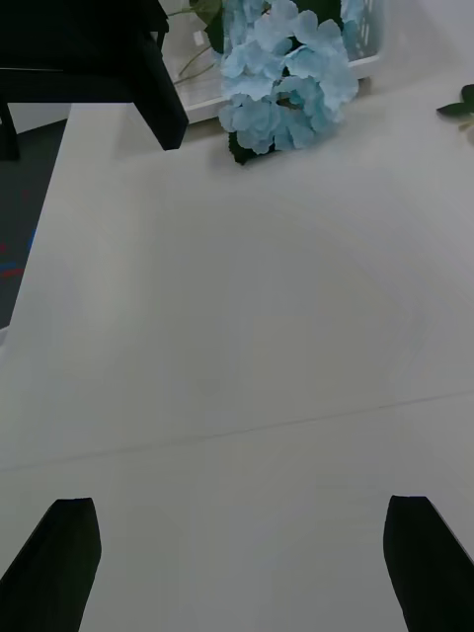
### which one closer to camera, point (165, 50) or point (353, 143)?
point (353, 143)

### how far apart point (165, 50) and point (353, 143)
Answer in cm.
42.9

### What's the z-distance of point (291, 217) from the camera in cm?
44.5

### Is the distance from the camera to point (302, 367) greater than the distance to point (331, 94)?
no

